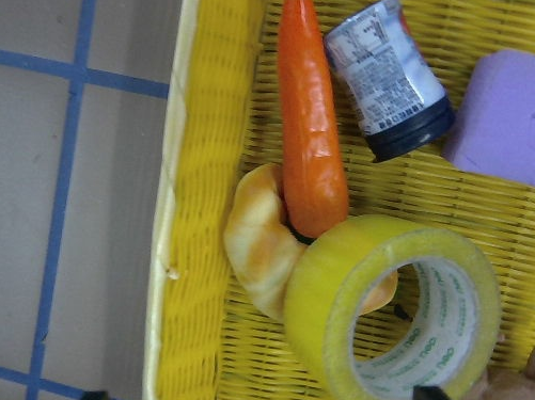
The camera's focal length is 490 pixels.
> How wide must the gripper open to fit around the tape? Tell me briefly.
roughly 0.11 meters
